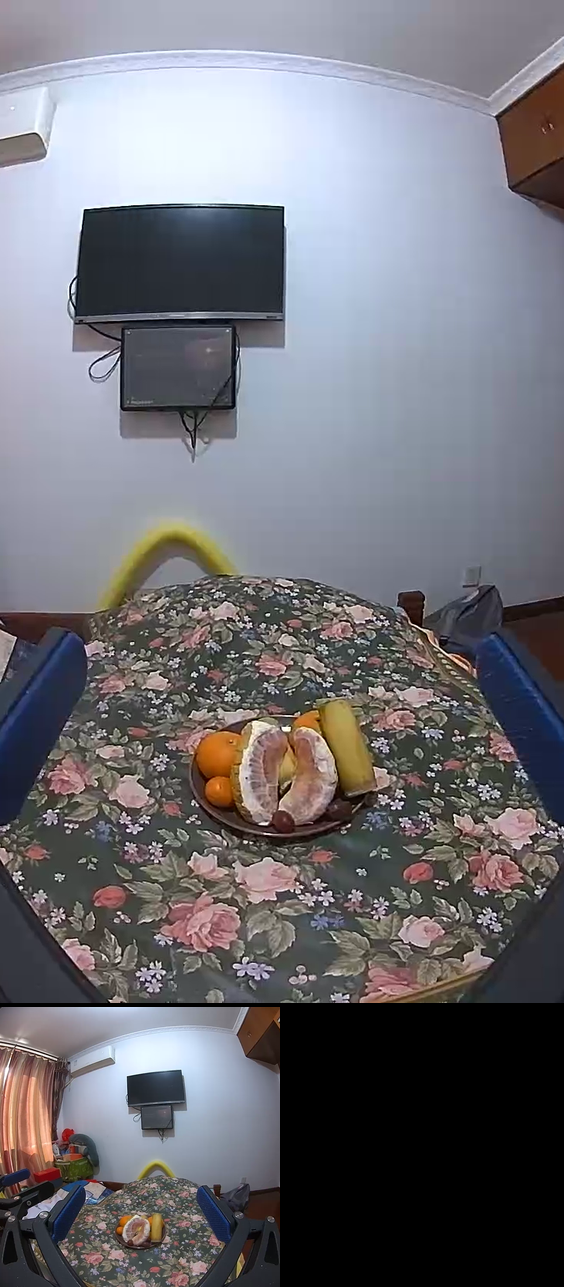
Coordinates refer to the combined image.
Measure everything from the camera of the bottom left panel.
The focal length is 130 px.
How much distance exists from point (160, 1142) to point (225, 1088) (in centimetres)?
114.7

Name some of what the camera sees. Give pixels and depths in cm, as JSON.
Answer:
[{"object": "oranges", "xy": [124, 1221], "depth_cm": 45.4}, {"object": "pomelo", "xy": [137, 1230], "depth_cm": 41.9}, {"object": "banana", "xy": [157, 1226], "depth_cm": 38.6}]

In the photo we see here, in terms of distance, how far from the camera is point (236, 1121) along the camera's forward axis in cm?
135.6

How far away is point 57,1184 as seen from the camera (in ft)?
3.687

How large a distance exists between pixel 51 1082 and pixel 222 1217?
258.5 cm

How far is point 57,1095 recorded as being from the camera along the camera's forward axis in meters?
1.880

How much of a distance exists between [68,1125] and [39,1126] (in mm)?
618

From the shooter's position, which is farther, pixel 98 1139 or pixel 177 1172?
pixel 98 1139

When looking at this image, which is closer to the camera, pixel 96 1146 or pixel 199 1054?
pixel 199 1054

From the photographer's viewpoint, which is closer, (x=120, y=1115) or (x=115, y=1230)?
(x=115, y=1230)

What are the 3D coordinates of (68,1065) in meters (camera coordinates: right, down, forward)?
(-1.386, -1.596, 1.985)

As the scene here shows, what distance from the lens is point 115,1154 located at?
1.904 m

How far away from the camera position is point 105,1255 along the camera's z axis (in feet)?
1.013

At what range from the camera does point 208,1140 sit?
1506 millimetres

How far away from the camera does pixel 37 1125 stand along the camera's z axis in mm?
1511

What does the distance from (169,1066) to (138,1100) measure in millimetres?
644

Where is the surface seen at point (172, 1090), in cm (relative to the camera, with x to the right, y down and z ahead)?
(39.2, -69.1, 148.7)

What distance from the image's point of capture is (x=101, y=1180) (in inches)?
80.20
